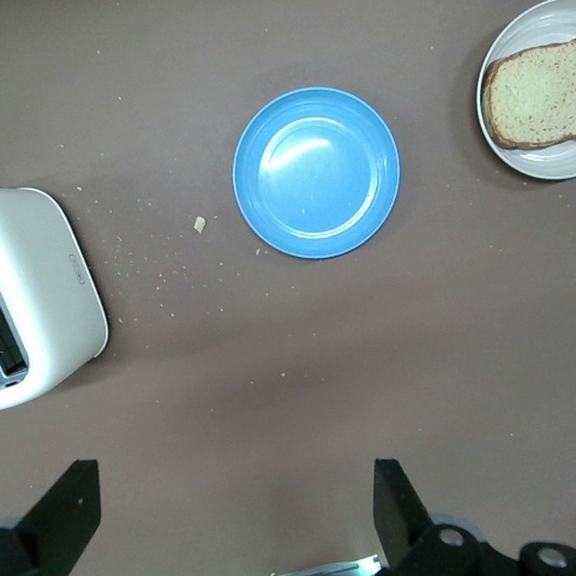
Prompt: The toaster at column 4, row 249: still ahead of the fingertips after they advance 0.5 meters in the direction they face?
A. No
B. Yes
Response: A

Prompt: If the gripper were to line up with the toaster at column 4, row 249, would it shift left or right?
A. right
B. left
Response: B

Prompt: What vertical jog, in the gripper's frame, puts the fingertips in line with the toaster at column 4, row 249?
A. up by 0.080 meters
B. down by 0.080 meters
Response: A

